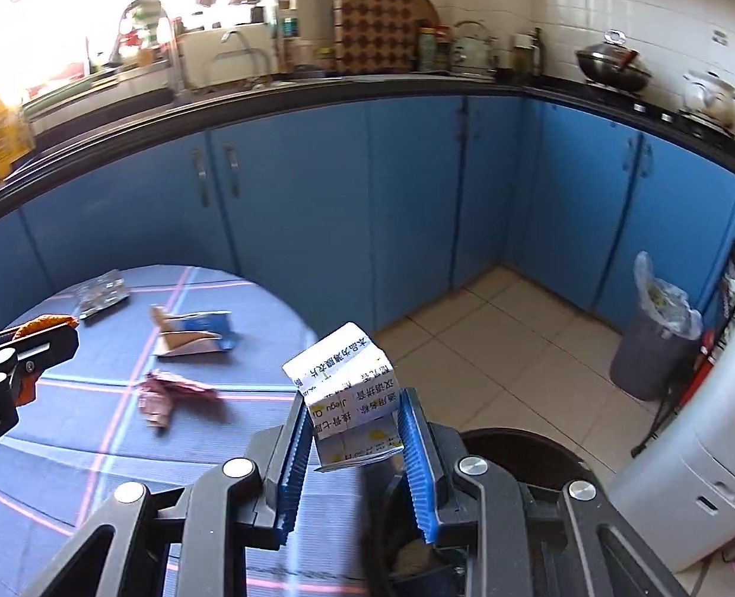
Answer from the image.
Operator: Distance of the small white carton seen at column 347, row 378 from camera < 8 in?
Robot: yes
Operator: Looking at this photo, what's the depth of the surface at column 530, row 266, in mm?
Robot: Looks like 1392 mm.
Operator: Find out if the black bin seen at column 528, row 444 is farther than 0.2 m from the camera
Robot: yes
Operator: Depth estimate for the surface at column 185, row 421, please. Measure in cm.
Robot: Somewhere near 25.7 cm.
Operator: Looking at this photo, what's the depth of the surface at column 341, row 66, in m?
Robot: Somewhere near 1.040 m.
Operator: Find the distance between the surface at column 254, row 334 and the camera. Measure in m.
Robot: 0.339 m from the camera.
